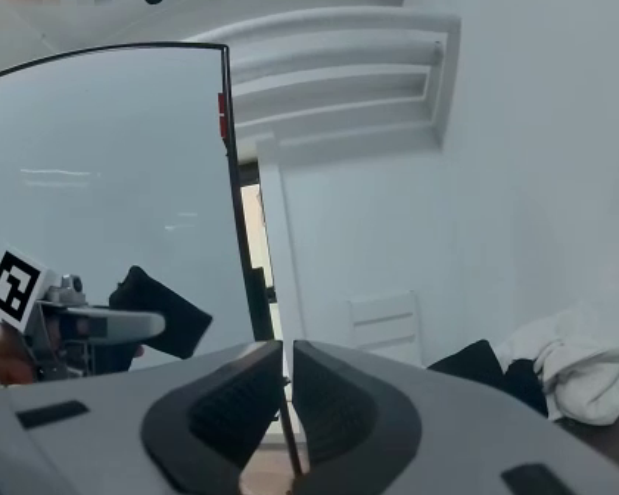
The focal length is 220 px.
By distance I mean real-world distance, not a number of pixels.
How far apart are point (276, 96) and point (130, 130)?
3.292 ft

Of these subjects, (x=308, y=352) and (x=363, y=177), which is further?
(x=363, y=177)

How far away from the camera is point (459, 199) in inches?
42.12

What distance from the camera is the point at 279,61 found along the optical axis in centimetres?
83.0

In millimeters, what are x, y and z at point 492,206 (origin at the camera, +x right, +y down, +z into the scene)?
(818, -171, 835)

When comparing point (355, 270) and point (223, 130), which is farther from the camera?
point (355, 270)

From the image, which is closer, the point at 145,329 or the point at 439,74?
the point at 145,329

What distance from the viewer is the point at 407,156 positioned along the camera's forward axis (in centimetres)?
115.7

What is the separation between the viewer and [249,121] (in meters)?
1.186

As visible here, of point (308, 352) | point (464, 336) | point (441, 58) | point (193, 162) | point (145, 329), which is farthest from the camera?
point (464, 336)

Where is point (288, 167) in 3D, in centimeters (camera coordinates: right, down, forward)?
(-11.5, -44.4, 117.8)

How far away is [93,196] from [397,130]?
4.557 feet

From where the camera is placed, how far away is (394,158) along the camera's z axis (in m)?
1.161

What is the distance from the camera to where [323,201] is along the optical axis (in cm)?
116.6

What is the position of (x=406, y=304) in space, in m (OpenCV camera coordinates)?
(0.509, 0.299, 1.118)

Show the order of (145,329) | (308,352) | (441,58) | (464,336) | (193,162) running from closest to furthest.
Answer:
1. (308,352)
2. (145,329)
3. (193,162)
4. (441,58)
5. (464,336)

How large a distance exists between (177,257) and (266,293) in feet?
0.606

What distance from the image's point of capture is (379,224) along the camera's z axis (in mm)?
1151

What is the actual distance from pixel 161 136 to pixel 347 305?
106.2cm

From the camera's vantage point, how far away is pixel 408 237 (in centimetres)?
114.2

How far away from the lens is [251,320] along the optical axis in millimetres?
427

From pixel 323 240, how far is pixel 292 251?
0.561 ft

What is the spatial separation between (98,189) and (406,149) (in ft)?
4.439
